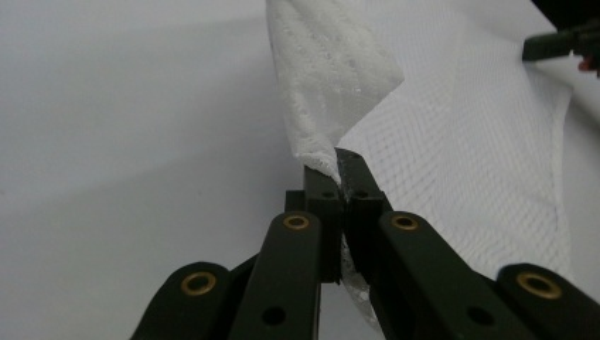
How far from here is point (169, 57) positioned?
6.81 inches

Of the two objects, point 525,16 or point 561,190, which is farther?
point 525,16

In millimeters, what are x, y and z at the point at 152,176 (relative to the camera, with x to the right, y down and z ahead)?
(-67, 3, 139)

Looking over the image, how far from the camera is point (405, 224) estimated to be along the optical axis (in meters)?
0.076

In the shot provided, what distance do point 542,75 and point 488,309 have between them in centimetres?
41.4

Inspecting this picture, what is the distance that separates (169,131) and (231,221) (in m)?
0.055

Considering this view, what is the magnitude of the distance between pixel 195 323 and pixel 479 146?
256mm

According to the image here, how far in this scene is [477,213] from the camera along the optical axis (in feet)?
0.686

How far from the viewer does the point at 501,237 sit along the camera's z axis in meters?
0.208

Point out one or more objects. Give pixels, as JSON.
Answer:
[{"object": "mesh", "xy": [333, 166]}]

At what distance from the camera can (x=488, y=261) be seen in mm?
194

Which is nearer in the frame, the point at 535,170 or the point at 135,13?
the point at 135,13

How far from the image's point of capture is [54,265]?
0.113m

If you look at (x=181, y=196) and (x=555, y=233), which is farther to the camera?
(x=555, y=233)

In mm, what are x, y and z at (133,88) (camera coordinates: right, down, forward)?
(-85, -42, 156)

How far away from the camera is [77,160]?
13.1cm

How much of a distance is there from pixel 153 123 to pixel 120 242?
0.193 feet

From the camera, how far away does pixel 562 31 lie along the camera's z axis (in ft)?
1.040
